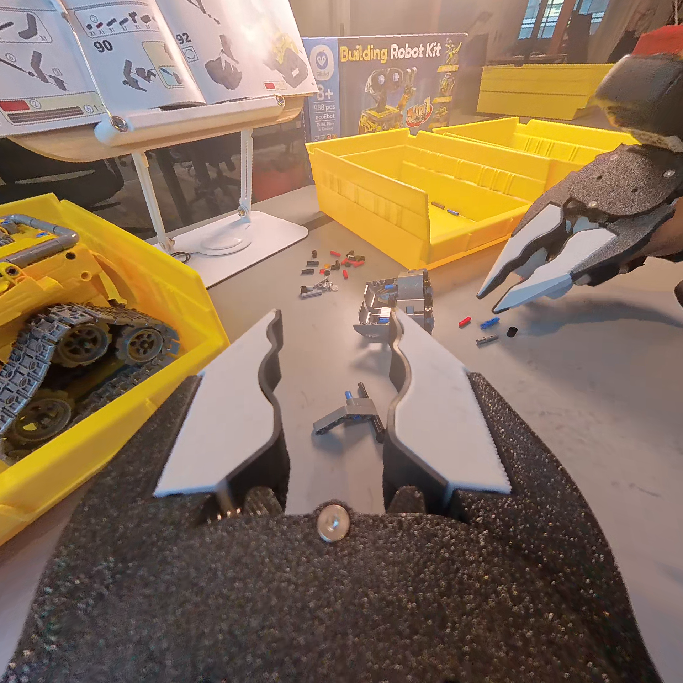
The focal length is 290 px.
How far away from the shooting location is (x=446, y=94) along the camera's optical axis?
591mm

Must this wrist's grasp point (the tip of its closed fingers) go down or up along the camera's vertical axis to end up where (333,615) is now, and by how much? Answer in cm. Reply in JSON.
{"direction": "down", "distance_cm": 5.4}

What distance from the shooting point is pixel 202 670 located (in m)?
0.037

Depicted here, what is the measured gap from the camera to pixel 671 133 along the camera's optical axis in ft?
0.617

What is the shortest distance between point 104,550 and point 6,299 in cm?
20.2

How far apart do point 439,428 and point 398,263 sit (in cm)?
34.2

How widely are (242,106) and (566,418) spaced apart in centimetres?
43.7

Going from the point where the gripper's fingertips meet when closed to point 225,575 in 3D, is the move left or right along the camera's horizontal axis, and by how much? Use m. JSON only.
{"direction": "left", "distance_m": 0.018}

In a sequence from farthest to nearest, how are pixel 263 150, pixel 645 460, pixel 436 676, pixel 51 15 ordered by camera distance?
1. pixel 263 150
2. pixel 51 15
3. pixel 645 460
4. pixel 436 676

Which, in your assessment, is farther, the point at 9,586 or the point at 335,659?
the point at 9,586

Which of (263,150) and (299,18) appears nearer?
(299,18)

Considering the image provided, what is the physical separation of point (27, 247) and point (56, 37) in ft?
0.604

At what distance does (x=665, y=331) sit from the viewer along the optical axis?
0.930ft

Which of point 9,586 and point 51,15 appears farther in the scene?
point 51,15

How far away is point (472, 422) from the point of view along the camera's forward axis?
0.252 ft

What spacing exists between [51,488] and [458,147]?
1.975ft

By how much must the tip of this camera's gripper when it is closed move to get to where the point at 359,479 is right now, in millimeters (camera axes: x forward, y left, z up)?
(40, -12, -107)

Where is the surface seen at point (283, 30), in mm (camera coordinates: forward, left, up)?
(359, 72, 390)

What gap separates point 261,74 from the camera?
0.338 m

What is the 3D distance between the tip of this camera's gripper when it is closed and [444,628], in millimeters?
126

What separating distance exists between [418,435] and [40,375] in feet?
0.767

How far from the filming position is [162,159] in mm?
1606

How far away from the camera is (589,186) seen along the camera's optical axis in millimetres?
247

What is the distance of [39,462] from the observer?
153 mm

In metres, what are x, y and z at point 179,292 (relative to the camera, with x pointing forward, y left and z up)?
(0.217, 0.122, 0.037)

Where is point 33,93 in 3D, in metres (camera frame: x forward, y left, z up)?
(0.219, 0.236, 0.190)

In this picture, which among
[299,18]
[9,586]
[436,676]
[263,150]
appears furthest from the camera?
[263,150]
